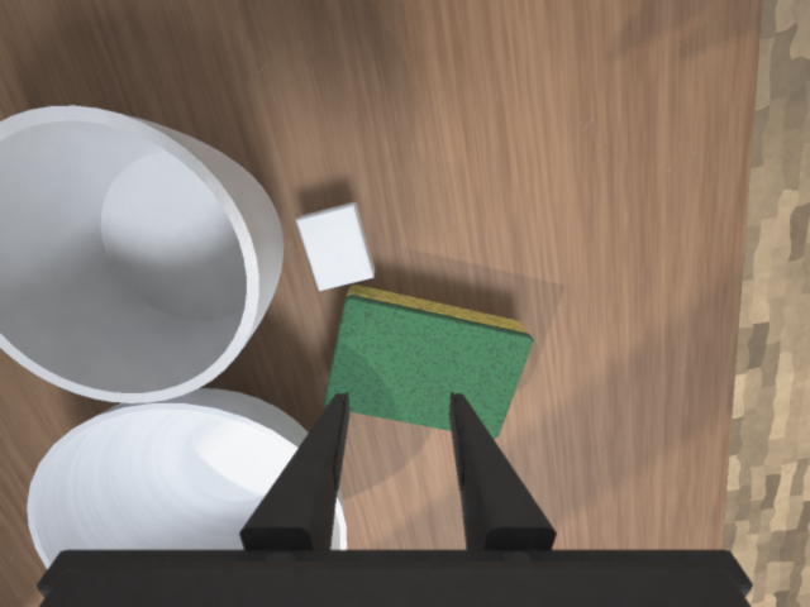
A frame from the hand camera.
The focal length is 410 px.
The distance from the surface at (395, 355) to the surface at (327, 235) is 3 inches.
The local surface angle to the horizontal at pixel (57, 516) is 79°.
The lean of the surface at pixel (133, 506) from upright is 41°.
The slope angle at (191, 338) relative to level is 81°.
